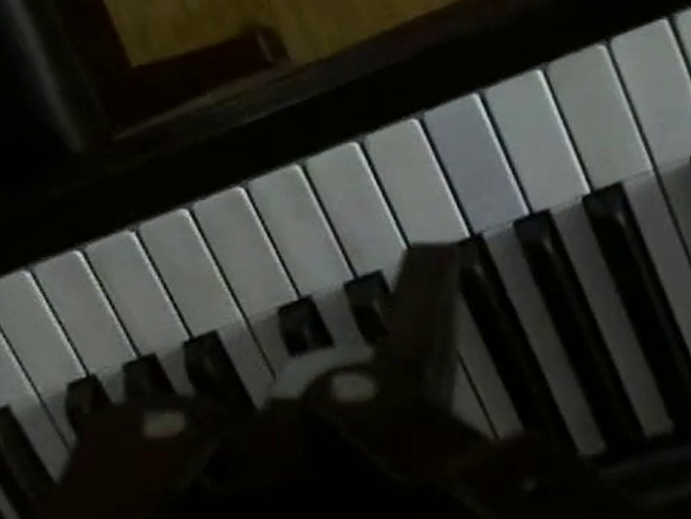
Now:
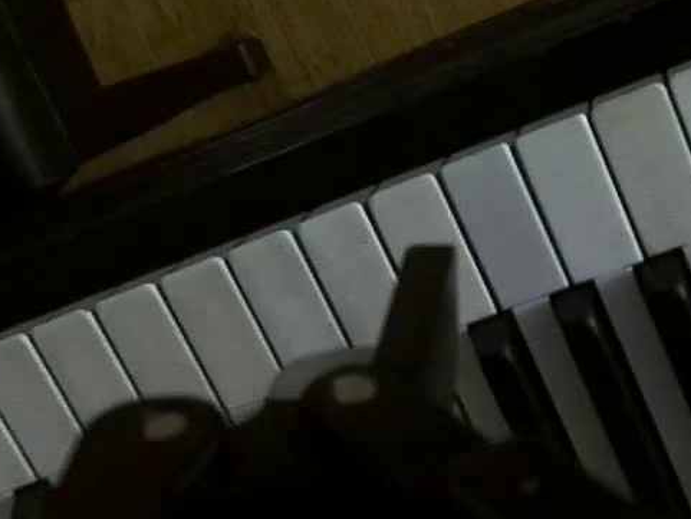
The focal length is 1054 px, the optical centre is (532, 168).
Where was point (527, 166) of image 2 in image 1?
[495, 113]
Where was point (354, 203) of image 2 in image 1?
[351, 142]
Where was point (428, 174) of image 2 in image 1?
[413, 119]
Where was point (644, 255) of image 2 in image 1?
[591, 188]
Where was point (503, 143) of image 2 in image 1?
[475, 95]
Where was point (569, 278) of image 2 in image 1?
[529, 207]
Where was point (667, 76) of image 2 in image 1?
[609, 42]
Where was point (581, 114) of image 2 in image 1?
[539, 73]
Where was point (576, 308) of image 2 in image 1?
[535, 232]
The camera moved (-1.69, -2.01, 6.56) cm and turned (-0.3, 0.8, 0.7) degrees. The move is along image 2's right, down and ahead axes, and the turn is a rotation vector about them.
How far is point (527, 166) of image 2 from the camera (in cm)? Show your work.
Match in image 1: (495, 113)
Lens distortion: small
Corrected for the turn = (495, 113) rotated by (0.3, -0.8, -0.7) degrees = (480, 108)
Disparity in y = 108 - 166 = -58 px
Pixels from centre = 108 - 168 = -60 px
Depth = (focal length * move down - pixels from centre * move ahead) / disparity = (1054 * (-2.01) - (-60) * 6.56) / (-58) = (-2118.54 - (-393.6)) / (-58) = -1724.94 / (-58) = 29.7 cm
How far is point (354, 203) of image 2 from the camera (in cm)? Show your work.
Match in image 1: (351, 142)
Lens distortion: small
Corrected for the turn = (351, 142) rotated by (0.3, -0.8, -0.7) degrees = (335, 139)
Disparity in y = 139 - 203 = -64 px
Pixels from centre = 139 - 168 = -29 px
Depth = (focal length * move down - pixels from centre * move ahead) / disparity = (1054 * (-2.01) - (-29) * 6.56) / (-64) = (-2118.54 - (-190.24)) / (-64) = -1928.3 / (-64) = 30.1 cm
